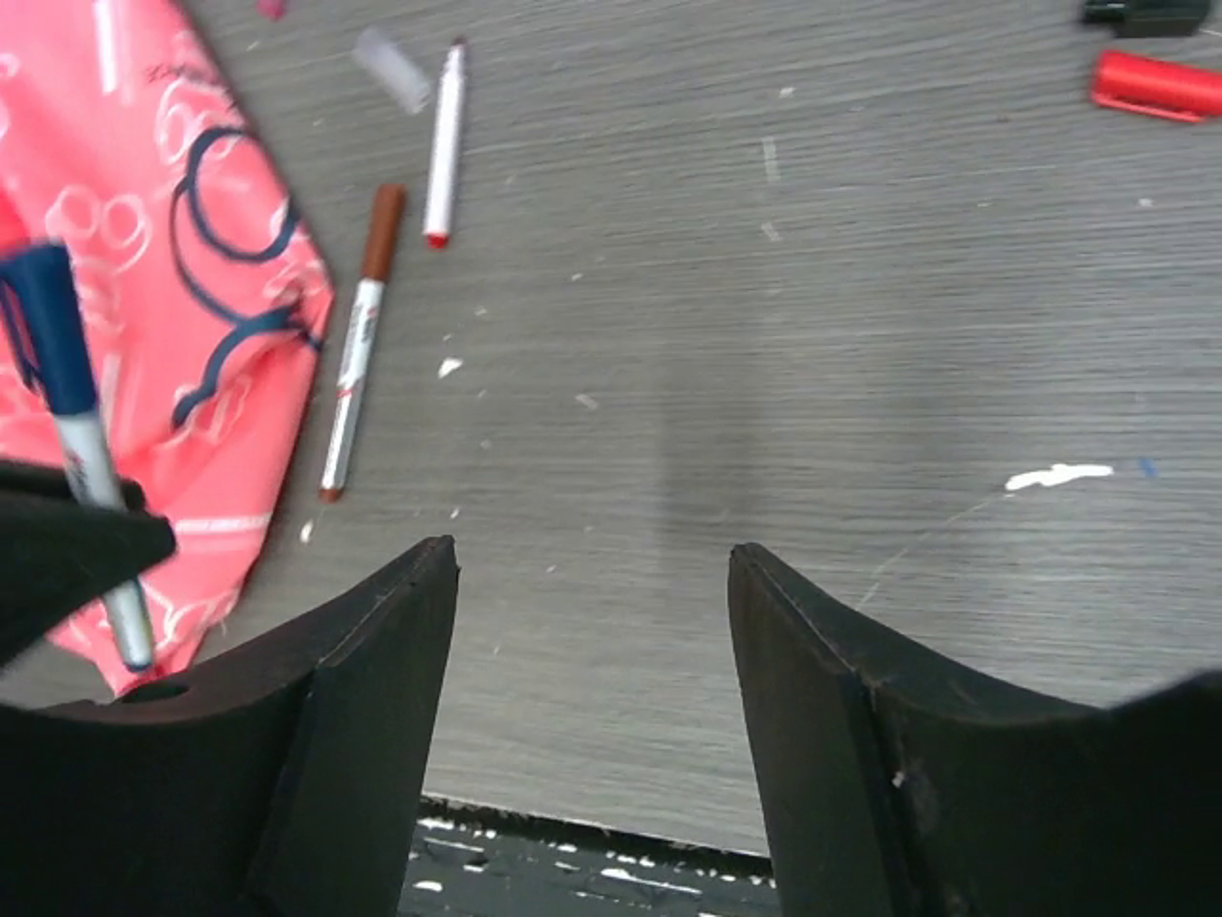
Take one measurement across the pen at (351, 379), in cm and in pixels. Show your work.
Physical size ≈ 14.2 cm
Opposite edges: (325, 501), (393, 184)
Apparent size = sqrt((393 - 325)^2 + (501 - 184)^2) = 324 px
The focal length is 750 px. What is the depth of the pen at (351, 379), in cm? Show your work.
Distance = focal length * physical size / apparent size = 750 * 14.2 / 324 = 32.9 cm
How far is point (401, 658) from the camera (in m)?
0.111
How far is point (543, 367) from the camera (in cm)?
30.9
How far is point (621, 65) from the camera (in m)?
0.293
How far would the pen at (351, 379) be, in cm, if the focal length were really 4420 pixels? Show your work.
Distance = focal length * physical size / apparent size = 4420 * 14.2 / 324 = 193.7 cm
